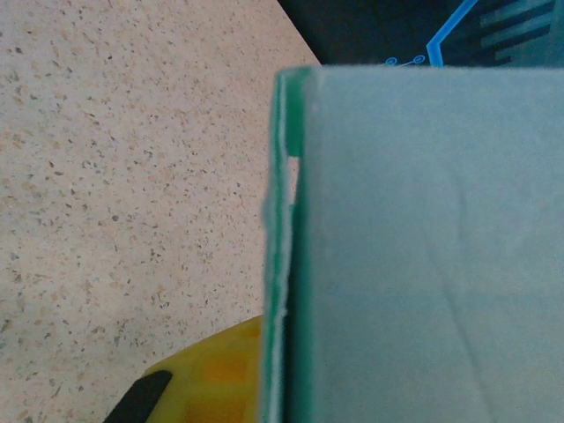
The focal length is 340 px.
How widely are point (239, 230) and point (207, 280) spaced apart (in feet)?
0.168

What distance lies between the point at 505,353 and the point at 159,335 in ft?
0.544

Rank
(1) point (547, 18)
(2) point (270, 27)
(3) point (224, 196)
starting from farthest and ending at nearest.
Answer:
(1) point (547, 18)
(2) point (270, 27)
(3) point (224, 196)

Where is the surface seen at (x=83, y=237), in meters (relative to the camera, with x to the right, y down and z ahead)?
(-0.088, 0.012, 0.151)

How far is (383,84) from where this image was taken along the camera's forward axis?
0.065 m

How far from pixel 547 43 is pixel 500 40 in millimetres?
76

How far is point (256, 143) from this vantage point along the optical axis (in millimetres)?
297

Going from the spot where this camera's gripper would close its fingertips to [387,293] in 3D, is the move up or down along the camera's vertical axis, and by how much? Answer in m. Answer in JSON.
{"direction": "up", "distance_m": 0.022}

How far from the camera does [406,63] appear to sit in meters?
0.541

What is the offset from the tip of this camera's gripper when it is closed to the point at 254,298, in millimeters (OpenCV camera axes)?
(-22, 31, 163)

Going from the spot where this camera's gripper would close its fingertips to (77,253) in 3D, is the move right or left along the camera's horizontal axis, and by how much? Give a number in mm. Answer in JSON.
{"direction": "left", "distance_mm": 90}

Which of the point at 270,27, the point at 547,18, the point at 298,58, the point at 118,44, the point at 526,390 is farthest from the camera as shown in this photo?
the point at 547,18

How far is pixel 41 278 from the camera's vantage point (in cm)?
13.4

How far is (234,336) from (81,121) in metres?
0.137

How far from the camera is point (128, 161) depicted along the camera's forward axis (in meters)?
0.179

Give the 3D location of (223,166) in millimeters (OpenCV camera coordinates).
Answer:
(-43, -33, 251)

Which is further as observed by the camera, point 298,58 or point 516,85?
point 298,58

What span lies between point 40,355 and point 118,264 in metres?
0.047

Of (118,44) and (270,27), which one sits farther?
(270,27)

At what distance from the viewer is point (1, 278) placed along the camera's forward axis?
12.3 centimetres

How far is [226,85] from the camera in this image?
0.274 m

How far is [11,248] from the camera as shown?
0.127 m

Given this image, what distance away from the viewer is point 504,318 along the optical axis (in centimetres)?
5.2

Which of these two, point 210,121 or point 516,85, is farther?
point 210,121

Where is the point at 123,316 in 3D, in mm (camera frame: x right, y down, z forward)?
(-75, 50, 162)

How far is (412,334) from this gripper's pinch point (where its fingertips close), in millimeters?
49

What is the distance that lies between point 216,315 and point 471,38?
0.531 metres
